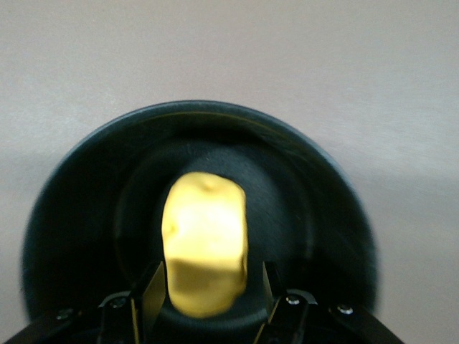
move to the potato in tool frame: Left by 0.00 m / up by 0.02 m / forward by 0.01 m.
